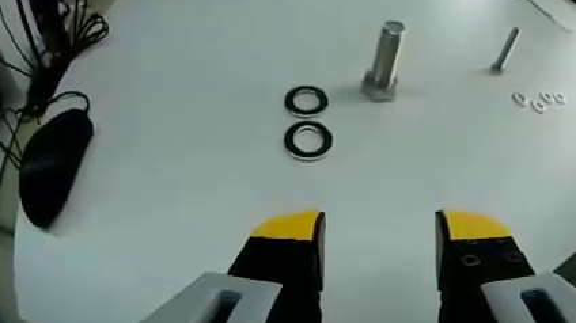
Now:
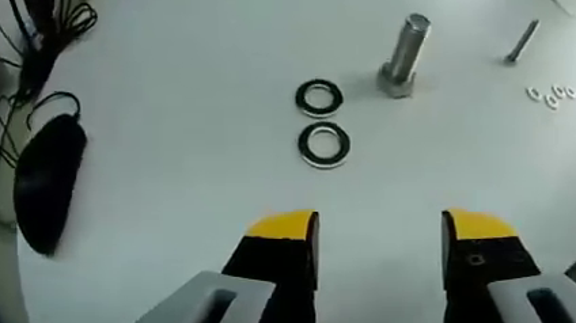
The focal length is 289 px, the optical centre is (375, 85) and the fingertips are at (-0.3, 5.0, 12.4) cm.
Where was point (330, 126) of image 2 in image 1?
[314, 125]
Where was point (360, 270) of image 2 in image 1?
[359, 269]
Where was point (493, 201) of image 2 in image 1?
[479, 199]
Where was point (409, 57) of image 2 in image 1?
[388, 62]
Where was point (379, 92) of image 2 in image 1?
[362, 96]
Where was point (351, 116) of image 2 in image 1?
[334, 116]
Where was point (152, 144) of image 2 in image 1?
[153, 140]
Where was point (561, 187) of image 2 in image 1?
[551, 188]
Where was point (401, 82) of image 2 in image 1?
[383, 86]
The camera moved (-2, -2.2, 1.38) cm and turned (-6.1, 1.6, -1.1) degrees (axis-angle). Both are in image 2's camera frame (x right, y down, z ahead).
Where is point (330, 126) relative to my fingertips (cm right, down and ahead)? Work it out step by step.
Same point in image 1: (314, 125)
Lens distortion: small
Without the rotation = (314, 125) rotated by (6.1, -1.6, 1.1) degrees = (306, 93)
Disparity in y = 93 - 126 = -33 px
Pixels from centre = 93 - 85 = 8 px
Depth = (focal length * move down - pixels from centre * move ahead) / disparity = (289 * (-2.2) - 8 * 1.38) / (-33) = (-635.8 - 11.04) / (-33) = -646.84 / (-33) = 19.6 cm
Right of the camera = (x - centre x) * depth / focal length = (330 - 375) * 19.6 / 289 = -3.1 cm
Down from the camera = (y - centre y) * depth / focal length = (126 - 85) * 19.6 / 289 = 2.8 cm
Offset = (right, down, depth) - fingertips = (-3.1, 2.8, 19.6) - (-0.3, 5.0, 12.4) = (-2.8, -2.2, 7.2) cm
Between the fingers? no
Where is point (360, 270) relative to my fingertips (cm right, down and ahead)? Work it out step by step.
Same point in image 1: (359, 269)
Lens distortion: too large to triangulate
Estimated depth ≈ 14.2 cm
Right of the camera ≈ -0.9 cm
Down from the camera ≈ 10.7 cm
Offset = (right, down, depth) - fingertips = (-0.9, 10.7, 14.2) - (-0.3, 5.0, 12.4) = (-0.6, 5.7, 1.8) cm
Between the fingers? no
